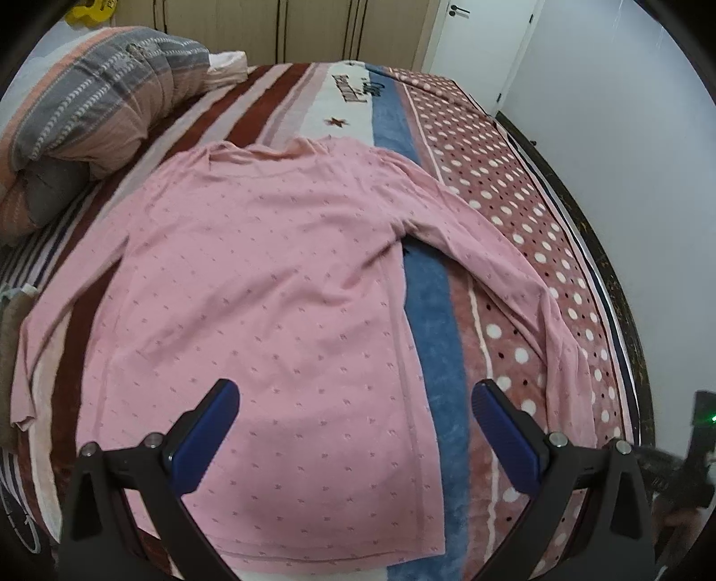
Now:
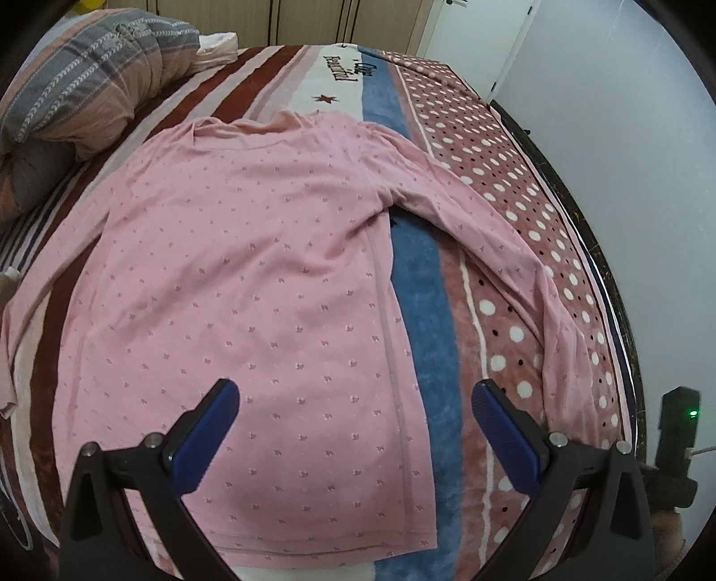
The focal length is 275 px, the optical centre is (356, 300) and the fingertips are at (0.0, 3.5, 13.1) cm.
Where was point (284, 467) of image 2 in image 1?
[306, 482]
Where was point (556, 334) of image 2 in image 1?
[557, 355]
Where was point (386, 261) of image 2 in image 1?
[399, 291]
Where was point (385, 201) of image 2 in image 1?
[397, 232]
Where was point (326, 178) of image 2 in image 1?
[340, 208]
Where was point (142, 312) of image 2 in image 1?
[169, 338]
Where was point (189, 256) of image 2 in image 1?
[212, 286]
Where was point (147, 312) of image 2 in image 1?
[174, 338]
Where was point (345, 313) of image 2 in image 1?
[362, 342]
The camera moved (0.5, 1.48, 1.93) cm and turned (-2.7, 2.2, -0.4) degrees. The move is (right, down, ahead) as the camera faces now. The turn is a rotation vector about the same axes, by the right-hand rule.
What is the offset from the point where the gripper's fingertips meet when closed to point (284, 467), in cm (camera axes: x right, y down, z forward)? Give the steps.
Match in image 1: (306, 482)
Lens distortion: too large to triangulate
Estimated depth ≈ 17.3 cm
Right of the camera ≈ -5.4 cm
Down from the camera ≈ 12.4 cm
From the fingertips = (right, down, depth) - fingertips = (-5.4, 12.4, 17.3) - (0.0, 3.5, 13.1) = (-5.4, 8.9, 4.2) cm
If I closed now, would that point be between the fingertips? no
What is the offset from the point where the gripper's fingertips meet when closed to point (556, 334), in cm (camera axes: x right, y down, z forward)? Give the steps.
Match in image 1: (557, 355)
Lens distortion: too large to triangulate
Estimated depth ≈ 24.2 cm
Right of the camera ≈ 21.8 cm
Down from the camera ≈ 3.6 cm
From the fingertips = (right, down, depth) - fingertips = (21.8, 3.6, 24.2) - (0.0, 3.5, 13.1) = (21.8, 0.1, 11.1) cm
If I closed now, would that point be between the fingertips? no
